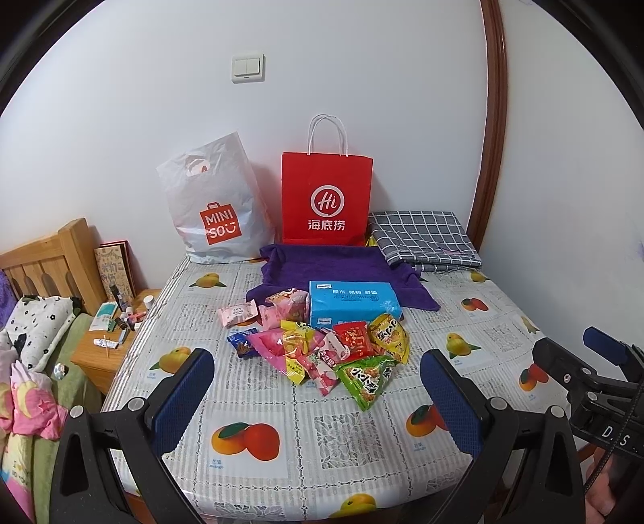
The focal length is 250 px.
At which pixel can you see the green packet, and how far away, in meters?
(366, 379), 0.293 meters

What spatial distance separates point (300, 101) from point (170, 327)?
62.2 cm

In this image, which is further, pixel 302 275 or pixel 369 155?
pixel 369 155

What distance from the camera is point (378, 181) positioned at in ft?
2.246

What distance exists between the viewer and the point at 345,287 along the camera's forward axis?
0.433m

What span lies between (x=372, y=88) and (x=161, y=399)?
0.761 m

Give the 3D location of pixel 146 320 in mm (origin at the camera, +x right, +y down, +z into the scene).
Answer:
(-342, 81, 407)

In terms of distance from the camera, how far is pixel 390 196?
0.715 meters

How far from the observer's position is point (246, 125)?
55.1 centimetres

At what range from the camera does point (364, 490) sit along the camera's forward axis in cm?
19.2

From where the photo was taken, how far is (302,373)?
32.0cm

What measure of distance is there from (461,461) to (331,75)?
838 millimetres

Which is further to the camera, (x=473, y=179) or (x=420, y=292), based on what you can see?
(x=473, y=179)

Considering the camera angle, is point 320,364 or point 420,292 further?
point 420,292

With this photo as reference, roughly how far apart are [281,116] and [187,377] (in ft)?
2.188

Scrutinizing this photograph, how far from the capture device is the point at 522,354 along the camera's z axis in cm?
34.7

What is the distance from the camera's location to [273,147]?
0.597 m

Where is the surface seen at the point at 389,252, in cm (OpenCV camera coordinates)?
(18.2, -6.7, 60.0)
